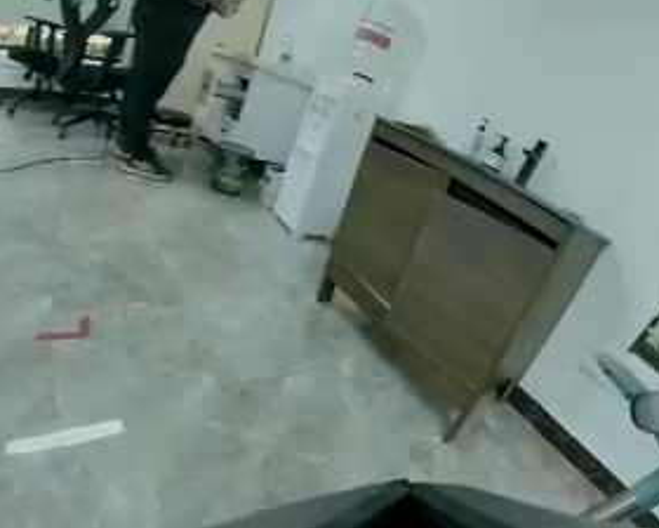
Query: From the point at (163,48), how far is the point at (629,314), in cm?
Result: 232.0 cm
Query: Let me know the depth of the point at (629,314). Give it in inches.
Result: 34.5 in
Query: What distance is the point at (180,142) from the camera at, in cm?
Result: 269.8 cm
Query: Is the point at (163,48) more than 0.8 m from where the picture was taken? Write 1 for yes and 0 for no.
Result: 1
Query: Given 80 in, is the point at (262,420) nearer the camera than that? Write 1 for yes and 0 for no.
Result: 1
